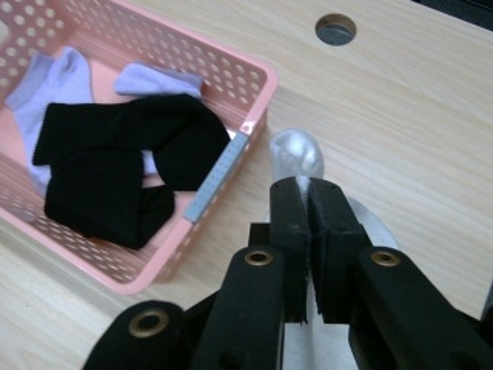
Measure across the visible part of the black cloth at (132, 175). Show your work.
Actual size ≈ 14.0 cm
Endpoints: (127, 104), (138, 247)
Size in the image = √((138 - 127)² + (247 - 104)²) = 143 px
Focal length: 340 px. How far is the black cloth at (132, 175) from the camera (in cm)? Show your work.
Distance = focal length · actual size / size in the image = 340 · 14.0 / 143 = 33.3 cm
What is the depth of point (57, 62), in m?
0.381
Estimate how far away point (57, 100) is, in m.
0.367
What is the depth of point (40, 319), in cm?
29.9
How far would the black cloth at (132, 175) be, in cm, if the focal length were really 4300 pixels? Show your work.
Distance = focal length · actual size / size in the image = 4300 · 14.0 / 143 = 421.0 cm
